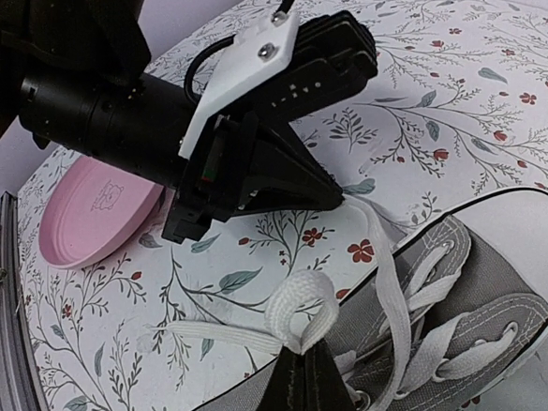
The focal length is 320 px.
the round pink plate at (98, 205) left-right offset from the jaws: left 9 inches
sensor-to-round pink plate distance: 12 inches
the shoe distance from fingertips: 2 inches
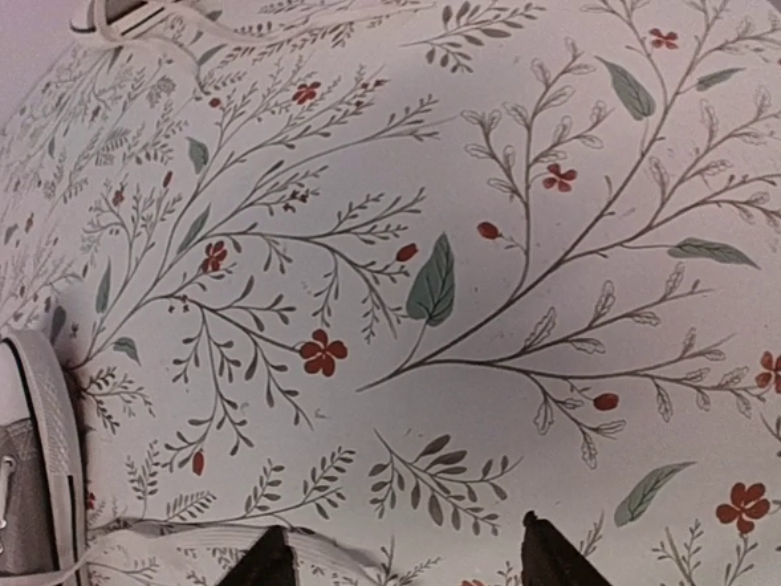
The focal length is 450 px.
the grey sneaker at (28, 496) left-right offset from the jaws: left 8 inches
sensor-to-grey sneaker at (28, 496) distance: 7 inches
